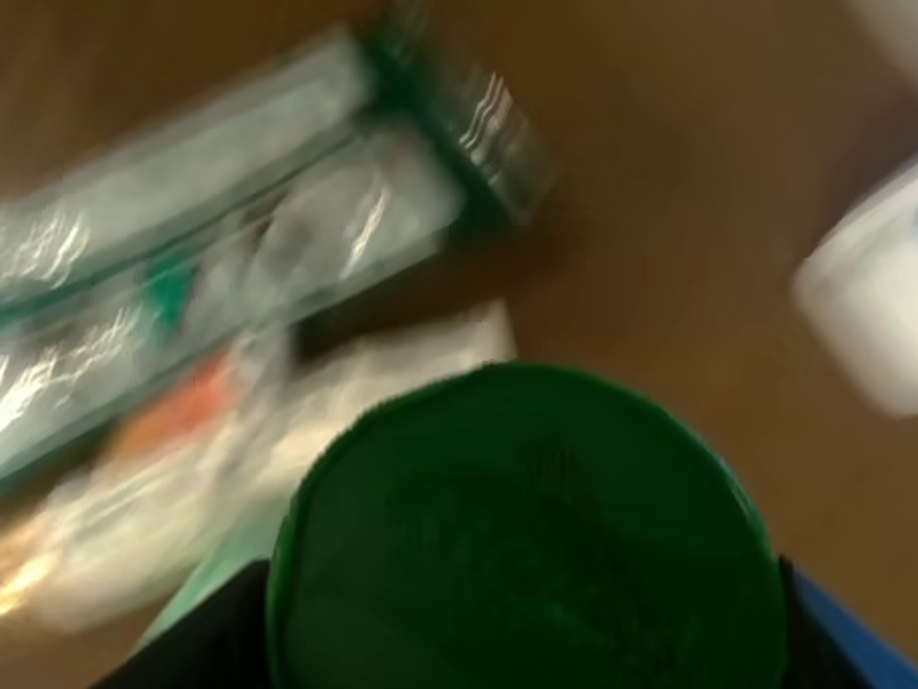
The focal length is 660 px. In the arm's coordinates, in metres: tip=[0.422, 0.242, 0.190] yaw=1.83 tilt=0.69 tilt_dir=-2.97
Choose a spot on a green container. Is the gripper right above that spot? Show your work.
Green container: at (524, 567)
Going straight down, the gripper lands at: (506, 600)
Offset right in the image: about 0.002 m
Offset up in the image: about 0.006 m
Image right, in the arm's axes = (cos(yaw), sin(yaw)) = (cos(1.83), sin(1.83)) = (-0.256, 0.967)
Image up, in the arm's axes = (-sin(yaw), cos(yaw)) = (-0.967, -0.256)
Move = offset right * image right + offset up * image up = 0.002 * (-0.256, 0.967) + 0.006 * (-0.967, -0.256) = (-0.006, 0.000) m
Target = tip + move = (0.422, 0.242) + (-0.006, 0.000) = (0.416, 0.242) m
Distance to move = sqrt((-0.006)^2 + 0.000^2) = 0.006 m
Lined up (within 0.02 m)? 0.006 < 0.02, so yes
